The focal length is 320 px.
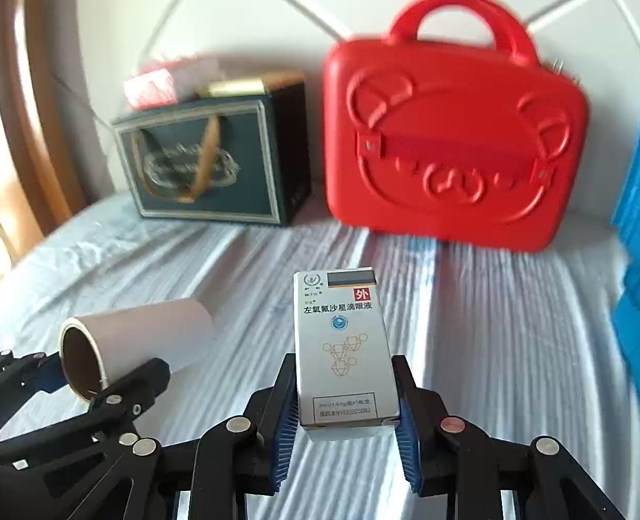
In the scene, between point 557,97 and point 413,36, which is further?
point 413,36

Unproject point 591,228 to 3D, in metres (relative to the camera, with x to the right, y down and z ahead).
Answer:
(0.453, -0.062, 0.393)

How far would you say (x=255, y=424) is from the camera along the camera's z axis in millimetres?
77

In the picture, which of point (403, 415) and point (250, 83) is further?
point (250, 83)

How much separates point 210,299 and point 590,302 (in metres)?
0.438

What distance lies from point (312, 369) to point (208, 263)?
30.9cm

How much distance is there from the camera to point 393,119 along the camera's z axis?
283 mm

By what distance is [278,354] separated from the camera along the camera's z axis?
270mm

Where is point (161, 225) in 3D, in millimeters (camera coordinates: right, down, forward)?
(-249, -56, 456)

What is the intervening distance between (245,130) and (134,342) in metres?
0.277

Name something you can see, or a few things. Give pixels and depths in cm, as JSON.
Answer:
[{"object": "striped bed sheet", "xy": [508, 315], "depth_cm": 27.9}, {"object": "red label", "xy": [362, 294], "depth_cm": 11.3}, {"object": "dark green gift bag", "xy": [212, 159], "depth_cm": 37.0}, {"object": "red bear-face case", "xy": [456, 133], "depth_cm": 27.1}]

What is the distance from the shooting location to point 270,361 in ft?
0.869

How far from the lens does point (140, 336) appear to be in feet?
0.473

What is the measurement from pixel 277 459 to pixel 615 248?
56.1 centimetres

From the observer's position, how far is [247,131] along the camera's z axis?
0.341 metres

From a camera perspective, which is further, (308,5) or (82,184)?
(82,184)

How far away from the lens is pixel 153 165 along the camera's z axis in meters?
0.404

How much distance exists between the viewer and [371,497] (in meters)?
0.169
